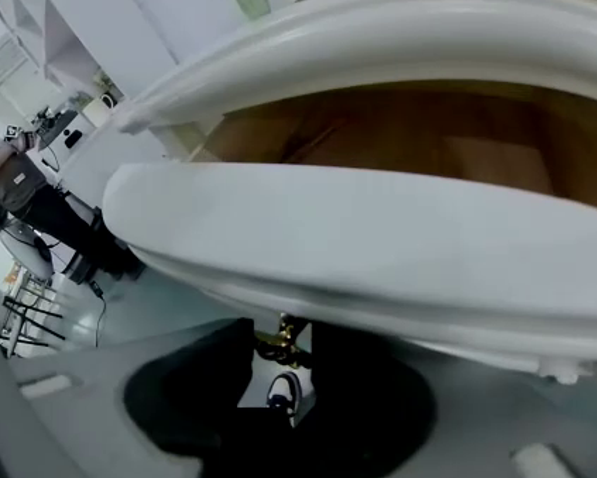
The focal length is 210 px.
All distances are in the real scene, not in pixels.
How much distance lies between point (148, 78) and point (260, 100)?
0.863 meters

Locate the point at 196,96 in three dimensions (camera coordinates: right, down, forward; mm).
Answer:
(-59, -83, 100)

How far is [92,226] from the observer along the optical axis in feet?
3.332

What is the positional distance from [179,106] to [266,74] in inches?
2.98

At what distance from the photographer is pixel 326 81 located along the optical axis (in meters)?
0.071

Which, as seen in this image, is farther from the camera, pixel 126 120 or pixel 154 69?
pixel 154 69

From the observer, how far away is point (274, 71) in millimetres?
74

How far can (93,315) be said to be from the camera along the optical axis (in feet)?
3.956

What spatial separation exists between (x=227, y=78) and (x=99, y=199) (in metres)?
0.807

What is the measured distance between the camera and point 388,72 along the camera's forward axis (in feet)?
0.197

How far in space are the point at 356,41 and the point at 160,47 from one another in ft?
3.146

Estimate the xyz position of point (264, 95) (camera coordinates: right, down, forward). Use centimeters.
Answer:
(-1.5, -6.8, 8.7)

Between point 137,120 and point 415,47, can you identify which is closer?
point 415,47

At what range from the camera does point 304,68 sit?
0.225ft

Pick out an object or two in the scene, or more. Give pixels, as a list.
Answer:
- small brass handle (280, 336)

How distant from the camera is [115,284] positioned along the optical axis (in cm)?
129.3

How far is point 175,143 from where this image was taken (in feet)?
0.704
